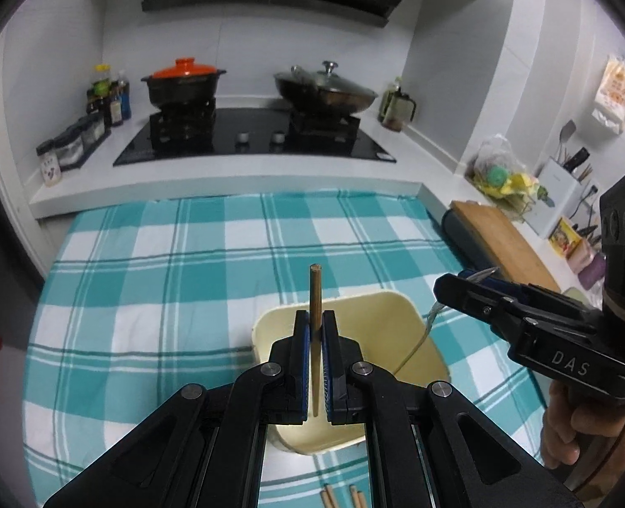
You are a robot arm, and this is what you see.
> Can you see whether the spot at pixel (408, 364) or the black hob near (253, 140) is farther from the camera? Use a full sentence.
Checking the spot at pixel (408, 364) against the black hob near (253, 140), the farther from the camera turns out to be the black hob near (253, 140).
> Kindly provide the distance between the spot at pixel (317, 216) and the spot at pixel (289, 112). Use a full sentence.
Going straight from the spot at pixel (317, 216) to the spot at pixel (289, 112) covers 56.7 centimeters.
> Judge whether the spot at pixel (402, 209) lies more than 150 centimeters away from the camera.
Nope
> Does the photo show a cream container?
Yep
